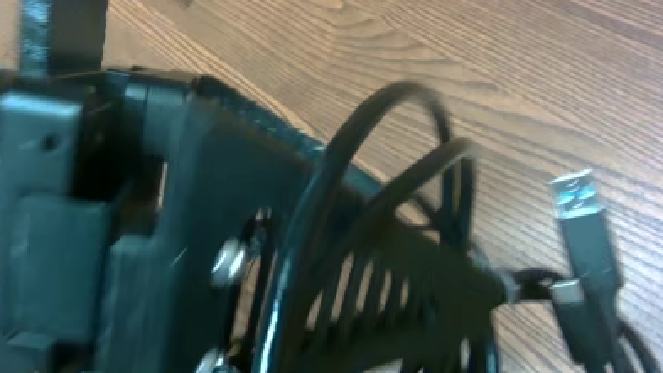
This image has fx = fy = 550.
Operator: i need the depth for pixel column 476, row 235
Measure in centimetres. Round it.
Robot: The distance between the lens and pixel column 476, row 235 is 47 centimetres.
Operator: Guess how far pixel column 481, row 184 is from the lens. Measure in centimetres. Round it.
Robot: The depth of pixel column 481, row 184 is 48 centimetres.
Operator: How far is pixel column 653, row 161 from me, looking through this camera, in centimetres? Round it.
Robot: Pixel column 653, row 161 has a depth from the camera of 44 centimetres.
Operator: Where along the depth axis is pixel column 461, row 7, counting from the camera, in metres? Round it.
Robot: Along the camera's viewing axis, pixel column 461, row 7 is 0.53 metres out.
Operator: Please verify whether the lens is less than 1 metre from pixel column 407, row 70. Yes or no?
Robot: Yes.
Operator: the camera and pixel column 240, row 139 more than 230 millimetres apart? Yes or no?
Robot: No.
